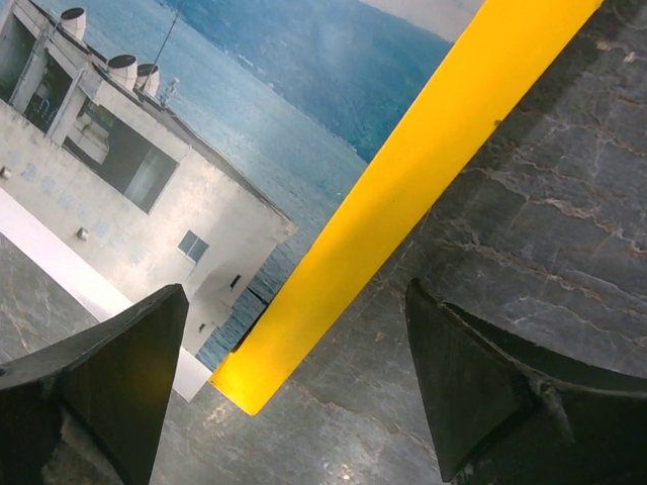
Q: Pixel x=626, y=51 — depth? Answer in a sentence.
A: The range from the camera to pixel x=626, y=51 is 11.5 centimetres.
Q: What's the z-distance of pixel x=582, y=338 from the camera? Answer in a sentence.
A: The camera sees pixel x=582, y=338 at a depth of 14.3 centimetres.
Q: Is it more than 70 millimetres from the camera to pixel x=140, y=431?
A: yes
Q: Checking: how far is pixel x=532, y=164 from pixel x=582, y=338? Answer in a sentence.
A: Pixel x=532, y=164 and pixel x=582, y=338 sit about 5.9 centimetres from each other.
